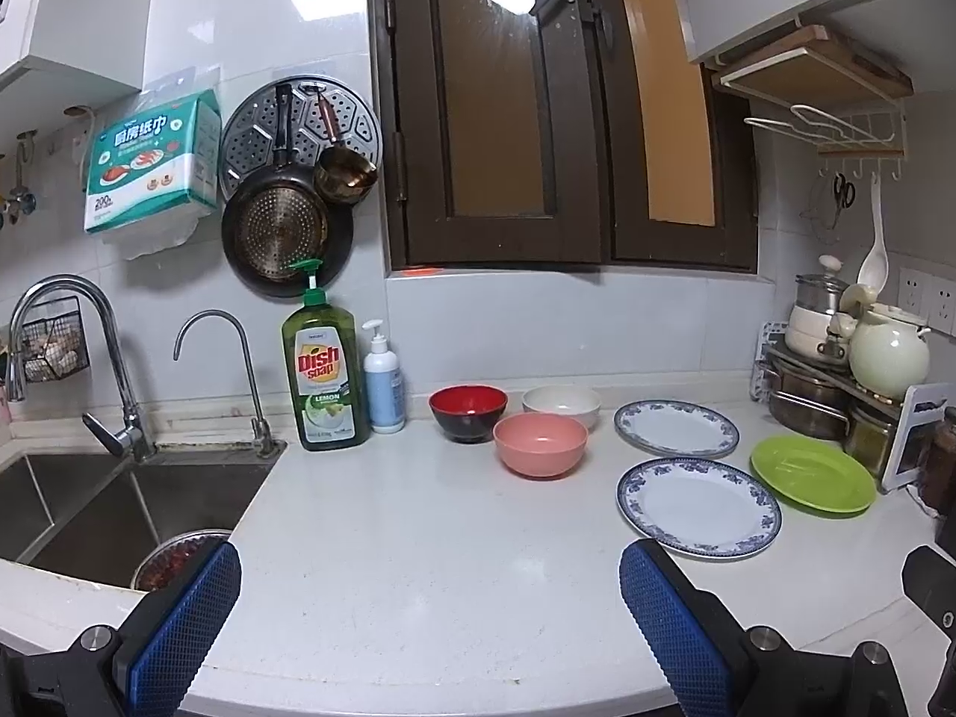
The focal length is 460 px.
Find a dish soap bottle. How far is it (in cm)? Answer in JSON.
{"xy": [321, 332], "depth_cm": 63.7}
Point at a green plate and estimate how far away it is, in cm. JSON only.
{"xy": [810, 474], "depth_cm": 49.4}
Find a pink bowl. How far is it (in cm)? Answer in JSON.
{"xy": [529, 433], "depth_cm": 64.8}
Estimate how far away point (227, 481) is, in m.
0.727
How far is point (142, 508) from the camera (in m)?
0.743
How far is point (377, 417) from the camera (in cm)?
74.1
